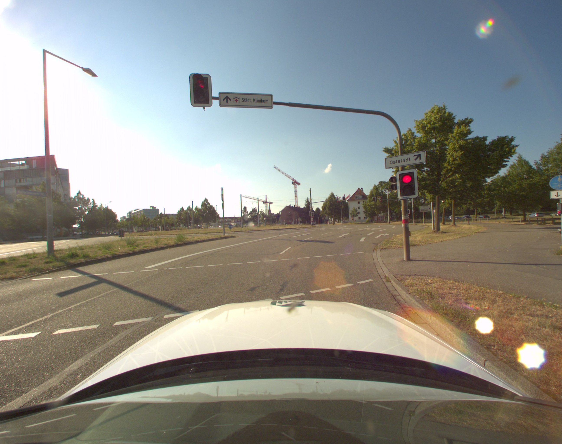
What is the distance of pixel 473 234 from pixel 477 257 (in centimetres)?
1034

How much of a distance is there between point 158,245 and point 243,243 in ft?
17.7

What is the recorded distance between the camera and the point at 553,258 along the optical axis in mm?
6243

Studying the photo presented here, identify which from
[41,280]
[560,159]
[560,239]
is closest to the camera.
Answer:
[41,280]

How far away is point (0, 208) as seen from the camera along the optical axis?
130 ft

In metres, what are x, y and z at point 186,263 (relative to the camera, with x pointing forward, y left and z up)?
(8.22, 3.86, -1.63)

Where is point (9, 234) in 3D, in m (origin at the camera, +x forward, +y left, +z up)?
(61.17, 80.01, -4.06)

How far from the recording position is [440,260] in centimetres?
707

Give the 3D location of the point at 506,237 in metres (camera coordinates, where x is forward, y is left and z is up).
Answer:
(11.44, -12.04, -0.91)

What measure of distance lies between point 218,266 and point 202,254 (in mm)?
3346

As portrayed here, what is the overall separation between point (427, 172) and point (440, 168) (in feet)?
4.04

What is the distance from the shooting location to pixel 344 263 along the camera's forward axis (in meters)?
7.41

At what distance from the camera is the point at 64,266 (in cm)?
753

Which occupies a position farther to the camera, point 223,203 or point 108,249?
point 223,203

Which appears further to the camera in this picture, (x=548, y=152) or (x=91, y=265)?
(x=548, y=152)

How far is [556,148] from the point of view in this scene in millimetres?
18838

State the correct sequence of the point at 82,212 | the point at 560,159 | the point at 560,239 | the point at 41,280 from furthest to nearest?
the point at 82,212 → the point at 560,159 → the point at 560,239 → the point at 41,280

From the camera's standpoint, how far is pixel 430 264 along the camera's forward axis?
6.55 meters

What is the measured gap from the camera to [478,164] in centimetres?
1395

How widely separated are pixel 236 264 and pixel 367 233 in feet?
55.5

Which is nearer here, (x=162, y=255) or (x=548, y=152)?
(x=162, y=255)

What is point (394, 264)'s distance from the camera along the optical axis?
23.0ft

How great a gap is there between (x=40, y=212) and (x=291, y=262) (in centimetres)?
6583
